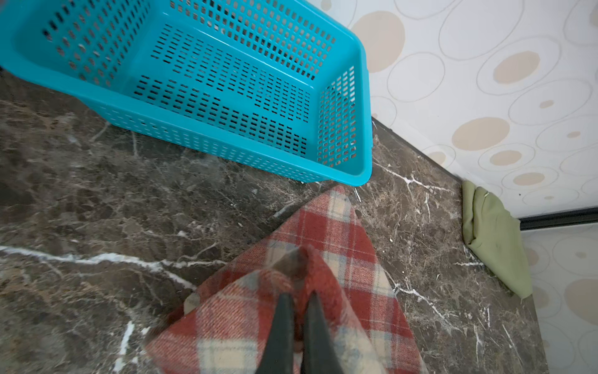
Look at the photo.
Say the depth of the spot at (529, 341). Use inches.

19.9 inches.

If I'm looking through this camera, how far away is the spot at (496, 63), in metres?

Maybe 0.372 metres.

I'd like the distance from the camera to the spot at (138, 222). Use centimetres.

It's about 23.5 centimetres away.

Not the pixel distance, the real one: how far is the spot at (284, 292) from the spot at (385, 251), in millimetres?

Estimated: 339 millimetres.

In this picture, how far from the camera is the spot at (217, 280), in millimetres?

The spot at (217, 280) sits about 245 millimetres away.

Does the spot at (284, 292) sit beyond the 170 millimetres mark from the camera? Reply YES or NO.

NO

